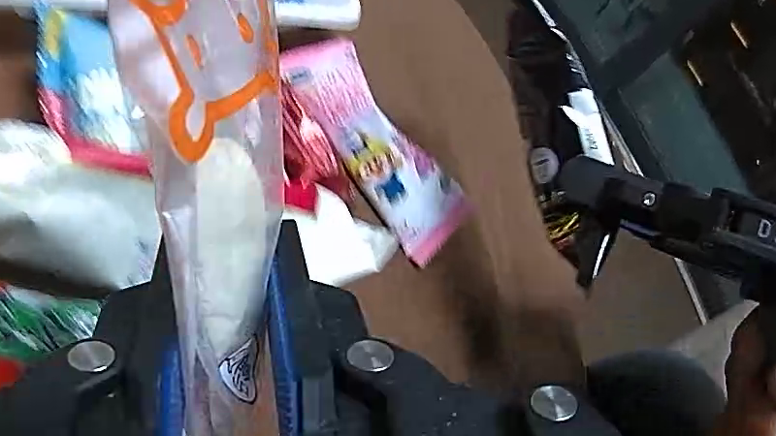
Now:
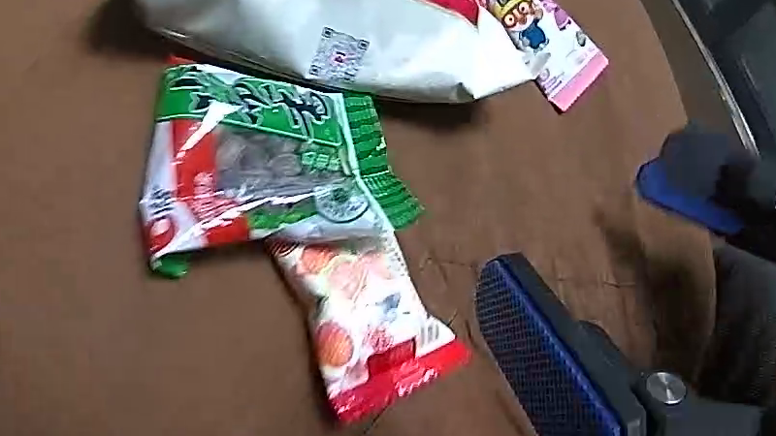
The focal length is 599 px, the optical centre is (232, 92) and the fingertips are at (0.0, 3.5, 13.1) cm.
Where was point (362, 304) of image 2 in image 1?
out of view
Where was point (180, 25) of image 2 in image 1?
out of view
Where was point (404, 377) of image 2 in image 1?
out of view
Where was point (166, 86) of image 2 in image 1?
out of view
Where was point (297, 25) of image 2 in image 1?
[107, 246]
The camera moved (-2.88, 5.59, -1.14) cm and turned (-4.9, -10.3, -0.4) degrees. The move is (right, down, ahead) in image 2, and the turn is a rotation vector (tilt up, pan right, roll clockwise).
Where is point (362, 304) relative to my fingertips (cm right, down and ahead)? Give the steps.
Same point in image 1: out of view, so can't triangulate
Estimated depth ≈ 16.9 cm
Right of the camera ≈ 3.9 cm
Down from the camera ≈ 6.4 cm
From the fingertips = (right, down, depth) - fingertips = (3.9, 6.4, 16.9) - (0.0, 3.5, 13.1) = (3.9, 2.9, 3.8) cm
Between the fingers? no
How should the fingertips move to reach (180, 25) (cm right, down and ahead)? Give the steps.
Same point in image 1: out of view, so can't triangulate
Estimated depth ≈ 19.5 cm
Right of the camera = (x - centre x) * depth / focal length = (180 - 232) * 19.5 / 599 = -1.7 cm
Down from the camera = (y - centre y) * depth / focal length = (25 - 92) * 19.5 / 599 = -2.2 cm
From the fingertips = (right, down, depth) - fingertips = (-1.7, -2.2, 19.5) - (0.0, 3.5, 13.1) = (-1.7, -5.7, 6.4) cm
Between the fingers? no
